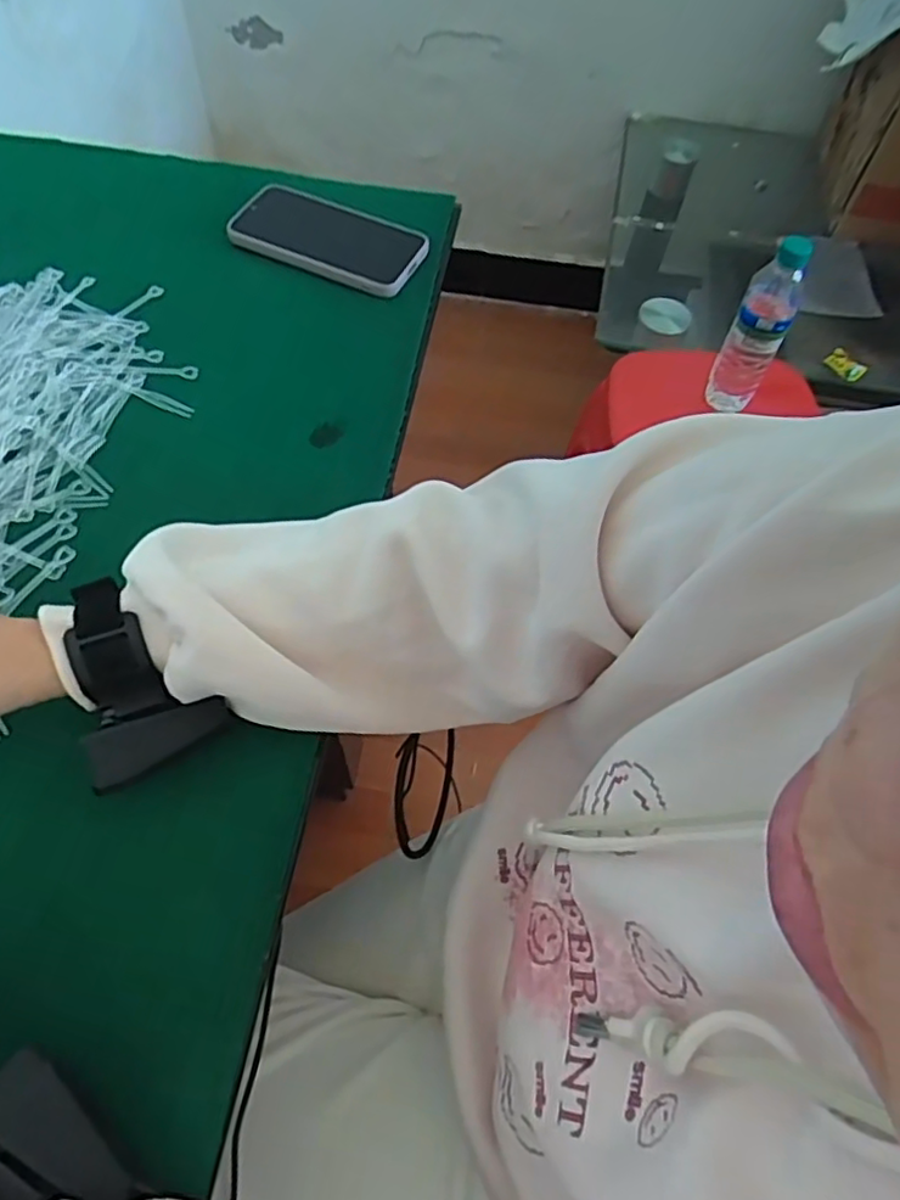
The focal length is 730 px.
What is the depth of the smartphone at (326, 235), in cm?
61.5
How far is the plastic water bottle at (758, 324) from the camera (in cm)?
87.7
